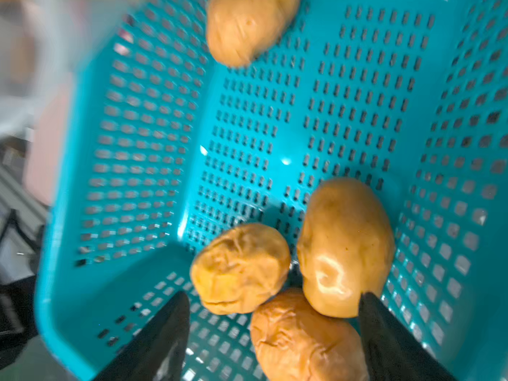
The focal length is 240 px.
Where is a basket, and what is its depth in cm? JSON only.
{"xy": [437, 79], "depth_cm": 17.9}
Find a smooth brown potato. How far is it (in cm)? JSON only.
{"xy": [240, 267], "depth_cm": 18.0}
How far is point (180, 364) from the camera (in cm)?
7.0
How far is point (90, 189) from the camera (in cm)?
18.2
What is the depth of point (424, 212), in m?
0.158
